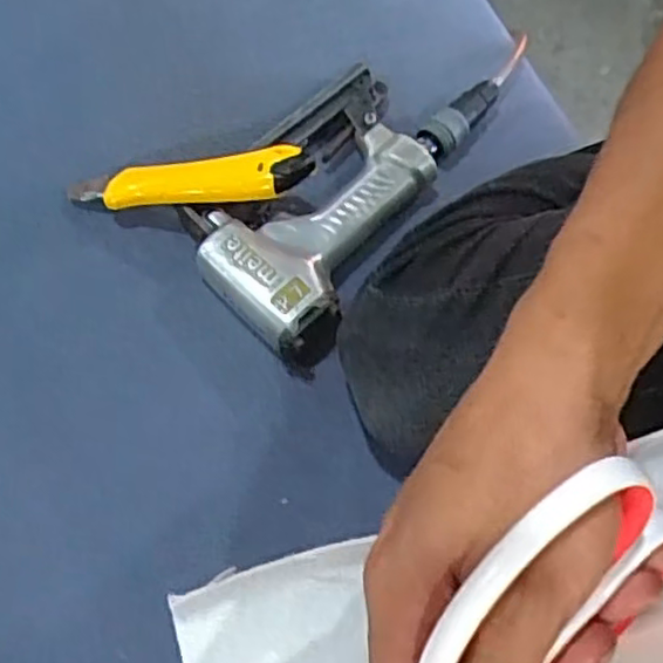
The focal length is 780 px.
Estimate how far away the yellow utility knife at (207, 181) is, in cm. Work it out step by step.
Edges: (73, 201), (315, 166)
Physical size parallel to the image plane ~ 16.2 cm
Apparent size = sqrt((315 - 73)**2 + (201 - 166)**2) = 245 px
Distance = focal length * physical size / apparent size = 780 * 16.2 / 245 = 51.6 cm
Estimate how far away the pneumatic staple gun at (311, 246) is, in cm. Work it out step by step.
Edges: (496, 78), (300, 372)
Physical size parallel to the image plane ~ 24.1 cm
Apparent size = sqrt((496 - 300)**2 + (372 - 78)**2) = 353 px
Distance = focal length * physical size / apparent size = 780 * 24.1 / 353 = 53.3 cm
